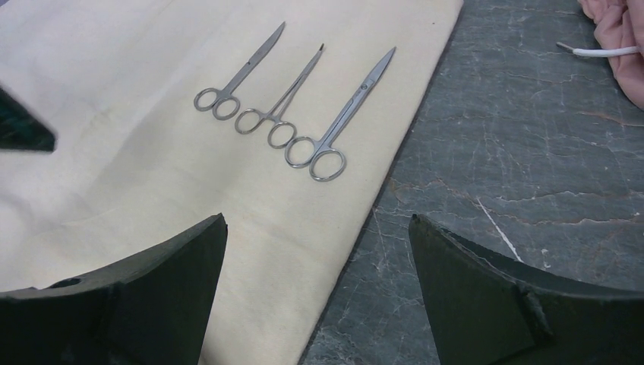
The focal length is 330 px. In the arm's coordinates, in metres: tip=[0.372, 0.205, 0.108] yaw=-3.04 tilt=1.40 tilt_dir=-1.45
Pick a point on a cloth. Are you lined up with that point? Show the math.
Cloth: at (153, 166)
Going straight down, the gripper lands at: (335, 273)
Offset right in the picture ≈ -0.165 m
Offset up in the picture ≈ 0.102 m
Picture right, in the arm's axes = (cos(yaw), sin(yaw)) = (cos(-3.04), sin(-3.04)) = (-0.995, -0.101)
Picture up, in the arm's axes = (-sin(yaw), cos(yaw)) = (0.101, -0.995)
Move = offset right * picture right + offset up * picture up = -0.165 * (-0.995, -0.101) + 0.102 * (0.101, -0.995) = (0.174, -0.085) m
New position = tip + move = (0.372, 0.205) + (0.174, -0.085) = (0.546, 0.120) m
Length of the move = sqrt(0.174^2 + (-0.085)^2) = 0.194 m
Lined up (within 0.02 m)? 0.194 >= 0.02, so no
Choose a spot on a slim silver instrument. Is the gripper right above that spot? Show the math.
Slim silver instrument: at (222, 94)
Going straight down, the gripper lands at: (335, 273)
Offset right in the picture ≈ -0.109 m
Offset up in the picture ≈ 0.180 m
Picture right, in the arm's axes = (cos(yaw), sin(yaw)) = (cos(-3.04), sin(-3.04)) = (-0.995, -0.101)
Picture up, in the arm's axes = (-sin(yaw), cos(yaw)) = (0.101, -0.995)
Move = offset right * picture right + offset up * picture up = -0.109 * (-0.995, -0.101) + 0.180 * (0.101, -0.995) = (0.127, -0.168) m
New position = tip + move = (0.372, 0.205) + (0.127, -0.168) = (0.499, 0.037) m
Length of the move = sqrt(0.127^2 + (-0.168)^2) = 0.211 m
Lined up (within 0.02 m)? 0.211 >= 0.02, so no
